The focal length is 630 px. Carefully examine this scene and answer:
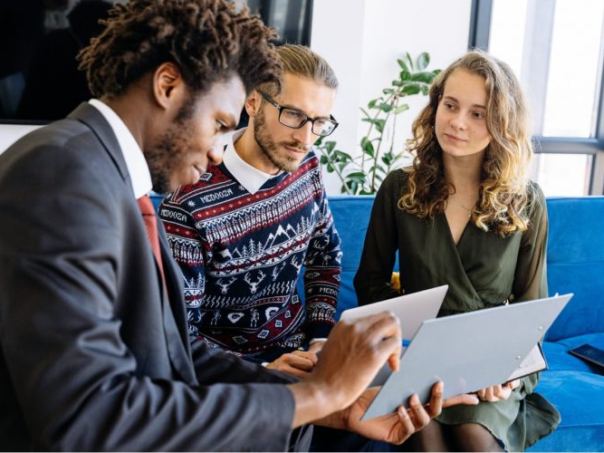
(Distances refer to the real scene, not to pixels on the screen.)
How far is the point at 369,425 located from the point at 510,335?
0.33 m

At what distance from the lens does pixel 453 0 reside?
399cm

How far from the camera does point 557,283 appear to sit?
225cm

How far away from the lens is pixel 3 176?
77 centimetres

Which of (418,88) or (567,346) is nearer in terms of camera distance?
(567,346)

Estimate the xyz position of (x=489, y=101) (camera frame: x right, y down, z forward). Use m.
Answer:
(0.51, -0.34, 1.72)

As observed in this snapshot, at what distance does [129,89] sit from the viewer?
0.94m

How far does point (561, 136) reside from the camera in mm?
4478

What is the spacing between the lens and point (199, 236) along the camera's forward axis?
1.50 metres

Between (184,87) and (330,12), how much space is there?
259 centimetres

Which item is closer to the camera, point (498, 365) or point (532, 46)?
point (498, 365)

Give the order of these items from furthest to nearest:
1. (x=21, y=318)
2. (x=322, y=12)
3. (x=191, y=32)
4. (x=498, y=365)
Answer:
(x=322, y=12)
(x=498, y=365)
(x=191, y=32)
(x=21, y=318)

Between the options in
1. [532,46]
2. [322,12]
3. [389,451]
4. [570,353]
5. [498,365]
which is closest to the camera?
[498,365]

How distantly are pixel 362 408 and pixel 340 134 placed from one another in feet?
7.90

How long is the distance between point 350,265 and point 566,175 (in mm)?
3117

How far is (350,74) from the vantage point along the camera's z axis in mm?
3430

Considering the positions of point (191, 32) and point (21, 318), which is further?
point (191, 32)

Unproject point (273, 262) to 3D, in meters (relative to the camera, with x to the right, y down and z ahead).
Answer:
(-0.07, 0.09, 1.63)

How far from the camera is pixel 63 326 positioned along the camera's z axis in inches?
27.8

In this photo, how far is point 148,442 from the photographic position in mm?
770

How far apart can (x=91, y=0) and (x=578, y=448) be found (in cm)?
262

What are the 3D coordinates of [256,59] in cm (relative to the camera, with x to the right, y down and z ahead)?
(-7, -27, 103)

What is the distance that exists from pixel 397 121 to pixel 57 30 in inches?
82.7
